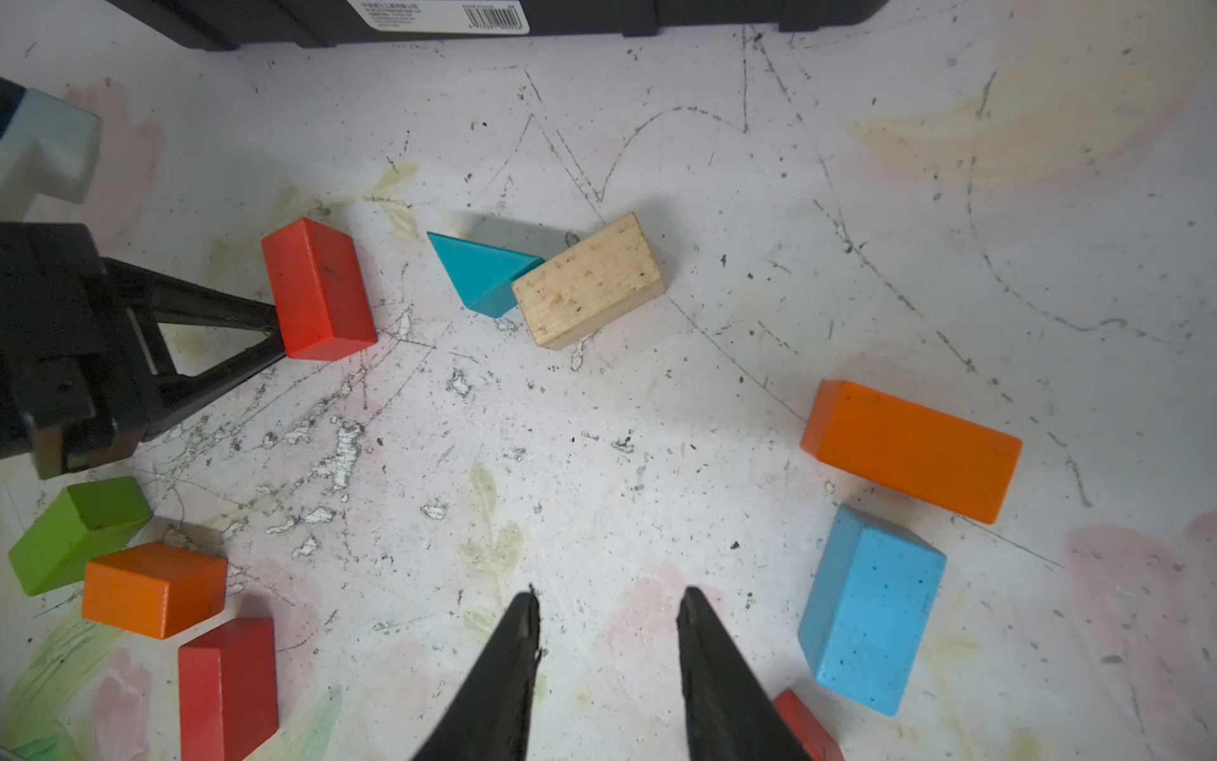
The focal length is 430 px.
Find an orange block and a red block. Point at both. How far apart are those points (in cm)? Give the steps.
Orange block: pixel (940, 458), depth ≈ 15.0 cm
Red block: pixel (323, 307), depth ≈ 20.5 cm
Difference across the image ≈ 25.9 cm
Depth difference = 20.5 - 15.0 = 5.5 cm
Total distance = sqrt(difference across the image^2 + depth difference^2) = sqrt(25.9^2 + 5.5^2) = 26.5 cm
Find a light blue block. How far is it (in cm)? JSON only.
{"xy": [881, 569], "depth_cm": 15.4}
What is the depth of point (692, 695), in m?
0.082
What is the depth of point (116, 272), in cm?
17.0
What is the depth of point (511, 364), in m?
0.216
